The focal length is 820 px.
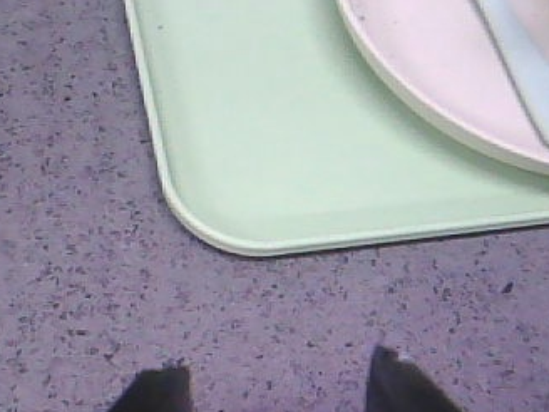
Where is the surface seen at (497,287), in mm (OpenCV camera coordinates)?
(84, 31, 307)

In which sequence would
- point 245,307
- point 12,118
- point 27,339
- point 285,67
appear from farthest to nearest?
point 285,67, point 12,118, point 245,307, point 27,339

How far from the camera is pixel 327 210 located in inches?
12.20

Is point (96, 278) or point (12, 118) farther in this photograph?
point (12, 118)

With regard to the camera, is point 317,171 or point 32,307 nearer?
point 32,307

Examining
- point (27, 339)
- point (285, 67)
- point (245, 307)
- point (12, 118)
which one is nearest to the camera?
point (27, 339)

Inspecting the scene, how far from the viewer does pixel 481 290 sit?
12.02 inches

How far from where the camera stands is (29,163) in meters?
0.299

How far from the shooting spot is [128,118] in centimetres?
31.9

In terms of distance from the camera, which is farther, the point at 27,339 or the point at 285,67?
the point at 285,67

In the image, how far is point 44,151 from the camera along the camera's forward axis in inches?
11.91

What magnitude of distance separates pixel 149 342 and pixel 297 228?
0.070 m

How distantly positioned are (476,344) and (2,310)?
16.3cm

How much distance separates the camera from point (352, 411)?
0.270 meters

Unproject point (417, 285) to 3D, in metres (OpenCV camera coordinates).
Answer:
(0.053, 0.029, 0.302)

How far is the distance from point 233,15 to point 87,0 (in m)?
0.061

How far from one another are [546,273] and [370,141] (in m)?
0.086

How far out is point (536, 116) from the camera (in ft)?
1.128

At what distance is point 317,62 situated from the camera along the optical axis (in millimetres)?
352

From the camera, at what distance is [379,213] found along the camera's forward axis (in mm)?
313

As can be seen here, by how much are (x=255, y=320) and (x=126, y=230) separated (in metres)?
0.056

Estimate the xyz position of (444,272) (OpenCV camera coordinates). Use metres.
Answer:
(0.064, 0.025, 0.307)
